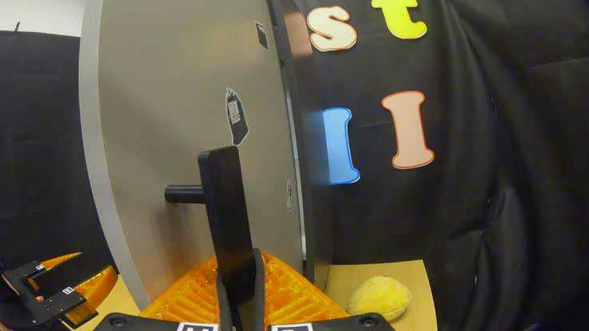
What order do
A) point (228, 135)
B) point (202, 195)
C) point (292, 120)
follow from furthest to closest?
point (292, 120), point (228, 135), point (202, 195)

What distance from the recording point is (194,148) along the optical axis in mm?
132

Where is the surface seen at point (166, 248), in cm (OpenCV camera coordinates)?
(-5.8, 4.6, 10.2)

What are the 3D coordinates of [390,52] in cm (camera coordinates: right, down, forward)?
(35.9, -43.1, 76.4)

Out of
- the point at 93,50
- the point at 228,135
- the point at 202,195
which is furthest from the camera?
the point at 228,135

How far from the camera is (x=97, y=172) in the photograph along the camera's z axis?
0.074m

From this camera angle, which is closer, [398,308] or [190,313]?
[190,313]

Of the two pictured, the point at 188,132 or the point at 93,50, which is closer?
the point at 93,50

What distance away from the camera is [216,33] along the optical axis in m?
0.163

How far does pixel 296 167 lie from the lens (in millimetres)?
392

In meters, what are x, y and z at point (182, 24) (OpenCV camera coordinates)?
(-0.064, -0.097, 0.119)

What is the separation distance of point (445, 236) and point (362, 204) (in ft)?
1.251

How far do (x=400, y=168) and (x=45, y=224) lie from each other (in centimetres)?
154.7

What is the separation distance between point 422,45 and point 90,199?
1703 millimetres

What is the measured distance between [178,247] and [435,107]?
89.1 cm

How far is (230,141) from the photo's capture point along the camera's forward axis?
0.175 metres

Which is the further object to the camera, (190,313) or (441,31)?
(441,31)

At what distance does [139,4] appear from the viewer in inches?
3.28

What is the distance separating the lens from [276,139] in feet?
0.977

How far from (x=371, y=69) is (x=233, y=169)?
826 millimetres

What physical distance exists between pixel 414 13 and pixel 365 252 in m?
1.036

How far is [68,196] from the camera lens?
0.882 meters

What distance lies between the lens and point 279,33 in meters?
0.350
